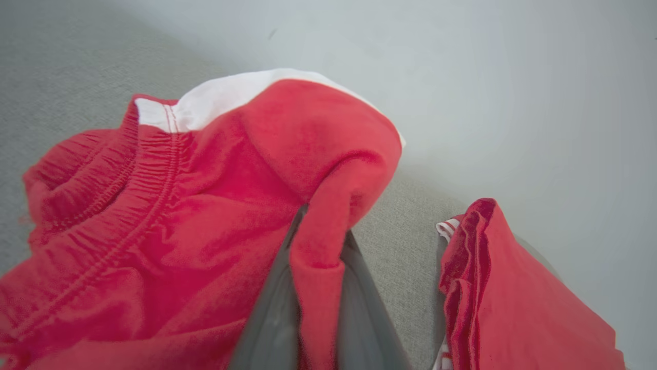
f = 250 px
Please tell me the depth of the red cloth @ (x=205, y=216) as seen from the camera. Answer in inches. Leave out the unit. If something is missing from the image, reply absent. 6.1
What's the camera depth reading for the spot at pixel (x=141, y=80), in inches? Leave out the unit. 8.3
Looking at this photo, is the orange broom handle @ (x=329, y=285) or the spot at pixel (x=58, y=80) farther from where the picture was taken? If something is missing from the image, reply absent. absent
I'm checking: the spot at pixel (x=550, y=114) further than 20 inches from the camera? Nope.
